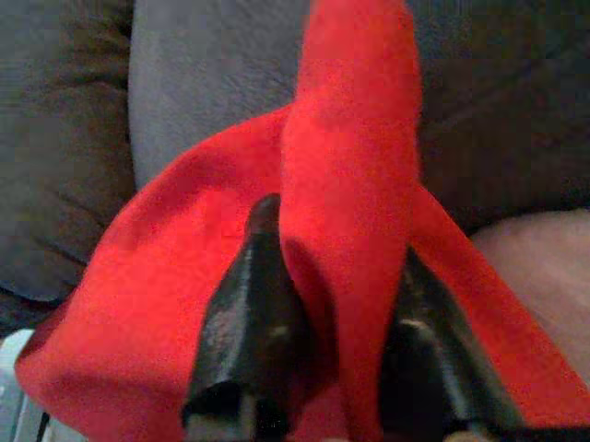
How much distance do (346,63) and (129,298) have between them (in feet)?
0.288

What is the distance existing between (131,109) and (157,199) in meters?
0.140

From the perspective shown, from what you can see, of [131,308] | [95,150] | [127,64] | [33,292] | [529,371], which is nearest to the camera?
[529,371]

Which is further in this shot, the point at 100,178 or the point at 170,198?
the point at 100,178

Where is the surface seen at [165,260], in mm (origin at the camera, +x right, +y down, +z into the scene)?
(-38, 14, 112)

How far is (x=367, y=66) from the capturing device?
6.1 cm

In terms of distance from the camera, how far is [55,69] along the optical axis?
27.9cm

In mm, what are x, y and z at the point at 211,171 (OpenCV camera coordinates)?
(-25, -14, 119)

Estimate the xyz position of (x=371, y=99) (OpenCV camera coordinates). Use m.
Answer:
(0.013, -0.019, 0.060)

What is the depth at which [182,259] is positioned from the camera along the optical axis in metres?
0.111

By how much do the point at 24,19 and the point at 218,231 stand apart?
32.6cm

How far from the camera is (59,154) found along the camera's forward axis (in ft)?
0.796

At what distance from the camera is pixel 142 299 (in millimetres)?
105

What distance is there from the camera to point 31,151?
0.783ft

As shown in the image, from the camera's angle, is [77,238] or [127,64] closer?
[77,238]

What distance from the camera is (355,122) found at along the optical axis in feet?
0.196

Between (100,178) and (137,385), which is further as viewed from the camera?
(100,178)

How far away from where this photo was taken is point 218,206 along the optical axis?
0.380ft

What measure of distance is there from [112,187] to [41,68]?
0.119 m

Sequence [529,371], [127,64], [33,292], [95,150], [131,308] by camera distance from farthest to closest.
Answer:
[127,64] > [95,150] > [33,292] > [131,308] > [529,371]

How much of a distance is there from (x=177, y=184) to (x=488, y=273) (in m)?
0.095

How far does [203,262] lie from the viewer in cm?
10.8

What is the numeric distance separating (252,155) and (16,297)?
7.37 inches
